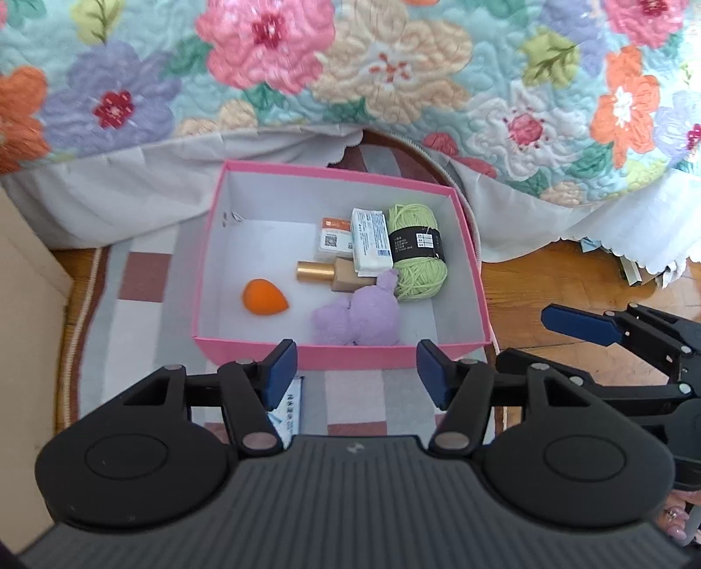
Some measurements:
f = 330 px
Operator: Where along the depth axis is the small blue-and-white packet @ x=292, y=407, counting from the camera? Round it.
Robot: About 0.32 m.
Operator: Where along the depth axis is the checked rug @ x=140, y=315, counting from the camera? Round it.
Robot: About 0.33 m.
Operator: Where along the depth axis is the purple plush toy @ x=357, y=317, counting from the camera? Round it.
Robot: About 0.36 m.
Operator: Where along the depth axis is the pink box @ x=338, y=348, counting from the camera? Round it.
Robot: About 0.27 m.
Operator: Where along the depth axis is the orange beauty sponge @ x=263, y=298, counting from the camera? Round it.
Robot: About 0.35 m.
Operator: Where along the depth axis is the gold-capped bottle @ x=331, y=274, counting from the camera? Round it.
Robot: About 0.39 m.
